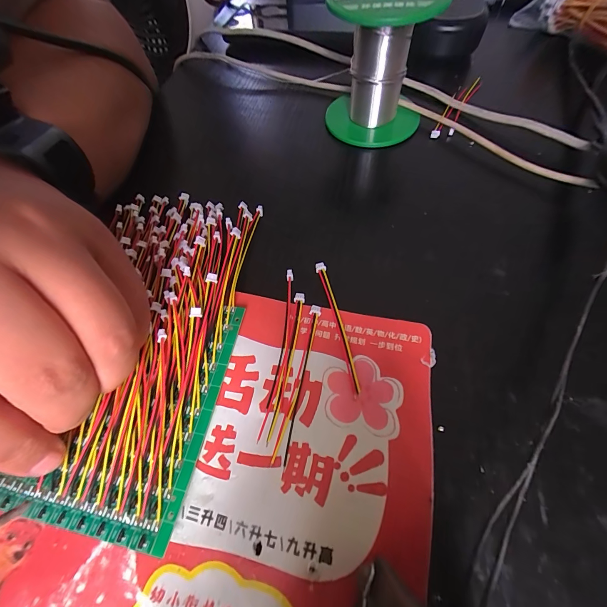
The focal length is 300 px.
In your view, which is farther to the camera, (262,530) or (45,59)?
(45,59)

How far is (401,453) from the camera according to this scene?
0.381ft

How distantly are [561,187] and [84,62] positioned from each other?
299mm

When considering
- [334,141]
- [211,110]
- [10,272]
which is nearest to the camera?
[10,272]

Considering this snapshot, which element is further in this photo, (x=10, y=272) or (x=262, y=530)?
(x=262, y=530)

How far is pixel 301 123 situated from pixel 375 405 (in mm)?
222

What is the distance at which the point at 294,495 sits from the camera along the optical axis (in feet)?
0.368

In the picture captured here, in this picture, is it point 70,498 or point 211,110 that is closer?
point 70,498

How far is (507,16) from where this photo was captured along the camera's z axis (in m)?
0.274

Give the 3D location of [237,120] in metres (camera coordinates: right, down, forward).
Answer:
(-0.060, -0.169, 0.276)

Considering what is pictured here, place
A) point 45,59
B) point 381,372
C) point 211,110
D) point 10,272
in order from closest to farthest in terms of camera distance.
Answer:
point 10,272 < point 381,372 < point 45,59 < point 211,110

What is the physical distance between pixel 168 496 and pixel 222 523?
0.023 m

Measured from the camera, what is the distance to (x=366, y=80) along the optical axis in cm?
18.8

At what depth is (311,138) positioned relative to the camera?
0.778 feet

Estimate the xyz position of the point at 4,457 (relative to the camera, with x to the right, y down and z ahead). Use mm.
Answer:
(-98, 50, 98)

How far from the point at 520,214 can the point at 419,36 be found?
6.35 inches

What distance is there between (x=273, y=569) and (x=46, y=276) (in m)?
0.121

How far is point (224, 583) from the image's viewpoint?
10.5cm

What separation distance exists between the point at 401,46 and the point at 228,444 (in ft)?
0.759

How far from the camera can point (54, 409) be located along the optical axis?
9.5 centimetres

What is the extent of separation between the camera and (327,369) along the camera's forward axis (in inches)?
5.48

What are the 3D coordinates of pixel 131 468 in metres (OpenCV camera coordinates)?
(-0.068, 0.065, 0.118)

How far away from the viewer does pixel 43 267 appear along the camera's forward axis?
9.0 centimetres
